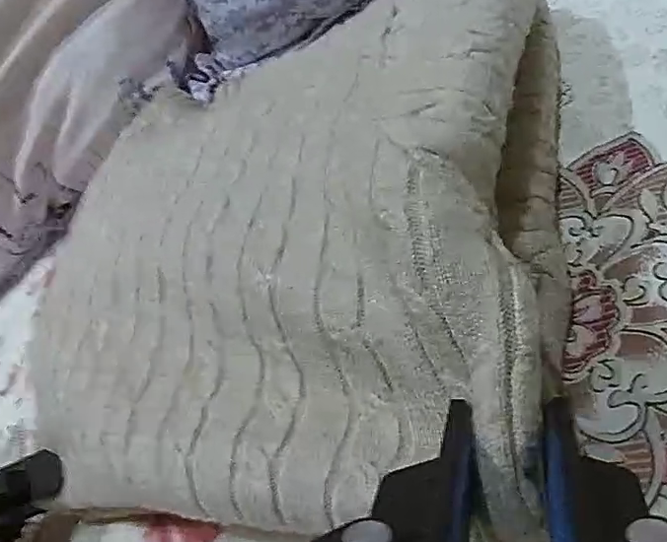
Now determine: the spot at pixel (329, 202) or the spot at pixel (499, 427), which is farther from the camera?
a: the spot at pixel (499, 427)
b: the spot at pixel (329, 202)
b
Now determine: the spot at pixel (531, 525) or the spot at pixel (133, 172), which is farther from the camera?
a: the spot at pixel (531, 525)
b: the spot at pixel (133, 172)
b
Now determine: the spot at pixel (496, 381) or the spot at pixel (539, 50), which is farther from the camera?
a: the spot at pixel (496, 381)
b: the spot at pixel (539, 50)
b
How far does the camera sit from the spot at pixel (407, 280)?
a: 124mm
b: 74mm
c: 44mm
a
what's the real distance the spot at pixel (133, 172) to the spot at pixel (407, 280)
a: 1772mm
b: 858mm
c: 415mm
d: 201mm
d
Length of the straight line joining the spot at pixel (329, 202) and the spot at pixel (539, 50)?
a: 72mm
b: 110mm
b
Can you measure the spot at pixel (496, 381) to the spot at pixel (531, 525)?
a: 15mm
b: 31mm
b
